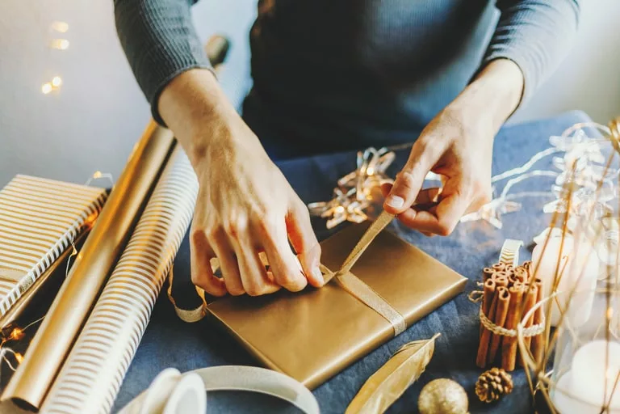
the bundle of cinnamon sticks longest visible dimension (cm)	9.7
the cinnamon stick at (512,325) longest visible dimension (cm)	8.6
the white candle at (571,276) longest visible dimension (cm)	9.2
